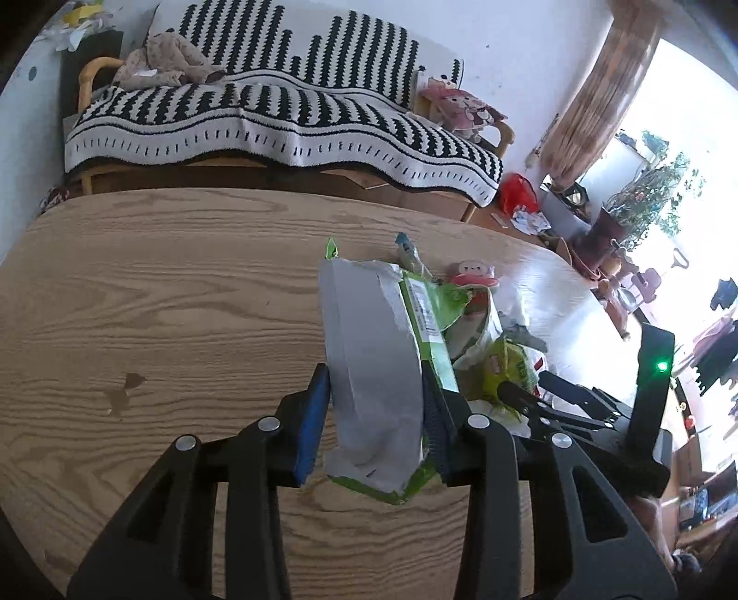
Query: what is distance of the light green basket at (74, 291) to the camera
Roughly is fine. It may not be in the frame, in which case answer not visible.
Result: not visible
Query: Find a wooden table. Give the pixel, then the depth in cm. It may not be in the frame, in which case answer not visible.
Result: (162, 300), 20 cm
